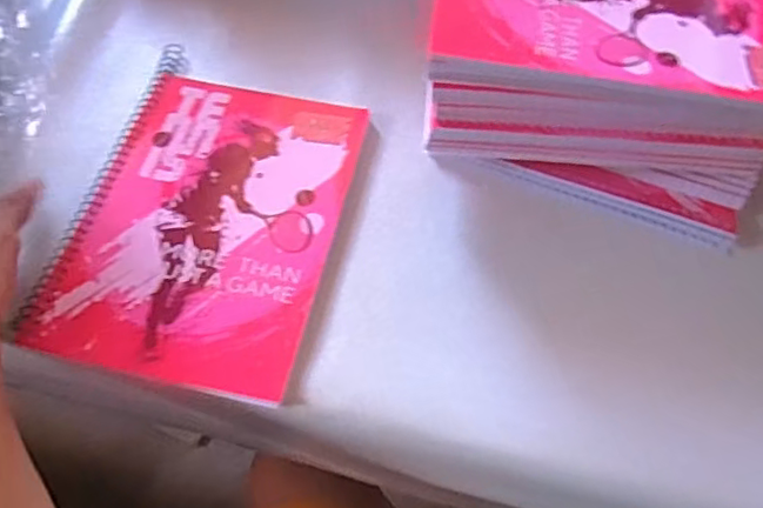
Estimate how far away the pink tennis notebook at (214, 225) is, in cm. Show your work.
Edges: (173, 46), (69, 361)
Actual span ~ 20.3 cm
Span in the image = sqrt((173 - 69)**2 + (361 - 46)**2) = 332 px
Focal length ~ 700 px
Depth = focal length * actual span / span in the image = 700 * 20.3 / 332 = 42.8 cm
